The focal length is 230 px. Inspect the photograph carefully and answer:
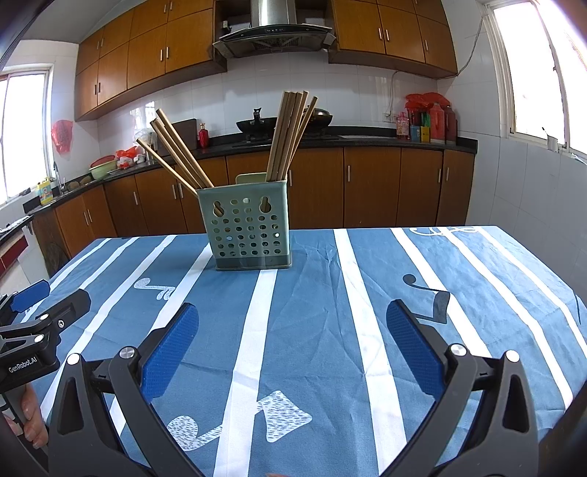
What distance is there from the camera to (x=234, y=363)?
0.690 ft

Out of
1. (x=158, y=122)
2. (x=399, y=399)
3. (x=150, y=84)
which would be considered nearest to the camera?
(x=399, y=399)

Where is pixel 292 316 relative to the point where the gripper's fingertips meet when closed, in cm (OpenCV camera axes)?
(-0.2, 6.1, 14.3)

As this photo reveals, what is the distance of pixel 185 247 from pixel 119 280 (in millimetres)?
165

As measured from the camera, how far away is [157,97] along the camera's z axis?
1585mm

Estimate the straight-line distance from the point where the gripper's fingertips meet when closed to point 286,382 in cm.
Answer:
12.0

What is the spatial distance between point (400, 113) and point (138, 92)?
2.404 metres

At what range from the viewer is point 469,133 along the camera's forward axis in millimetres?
1323

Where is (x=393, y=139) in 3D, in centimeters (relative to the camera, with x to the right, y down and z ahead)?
(79.2, -77.6, 153.7)

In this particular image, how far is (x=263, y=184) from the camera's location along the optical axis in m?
0.303

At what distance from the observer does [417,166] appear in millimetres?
1394

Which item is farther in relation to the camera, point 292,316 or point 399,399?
point 292,316

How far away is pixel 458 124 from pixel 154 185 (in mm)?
2582

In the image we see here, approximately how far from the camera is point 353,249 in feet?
1.353

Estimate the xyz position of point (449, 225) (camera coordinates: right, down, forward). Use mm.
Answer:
(1343, -111, 1603)

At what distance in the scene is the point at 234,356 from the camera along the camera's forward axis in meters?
0.218

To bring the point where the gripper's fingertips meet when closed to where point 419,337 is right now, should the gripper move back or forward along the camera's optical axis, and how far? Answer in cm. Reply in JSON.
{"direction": "back", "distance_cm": 5.4}

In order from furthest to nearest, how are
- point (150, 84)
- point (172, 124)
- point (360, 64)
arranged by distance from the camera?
point (172, 124)
point (360, 64)
point (150, 84)

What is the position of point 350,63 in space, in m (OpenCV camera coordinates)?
(0.503, -1.528, 1.501)

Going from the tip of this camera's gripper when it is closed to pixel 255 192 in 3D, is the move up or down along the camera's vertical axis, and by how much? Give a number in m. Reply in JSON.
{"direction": "up", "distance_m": 0.100}

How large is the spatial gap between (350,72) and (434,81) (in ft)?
3.045

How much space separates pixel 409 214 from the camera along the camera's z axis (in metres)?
1.564

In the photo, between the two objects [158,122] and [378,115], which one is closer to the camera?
[158,122]

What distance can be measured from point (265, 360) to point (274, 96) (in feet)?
6.523

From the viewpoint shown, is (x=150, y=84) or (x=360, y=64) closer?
(x=150, y=84)

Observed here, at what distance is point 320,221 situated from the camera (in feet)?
5.199

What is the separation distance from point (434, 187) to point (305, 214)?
102.5 centimetres
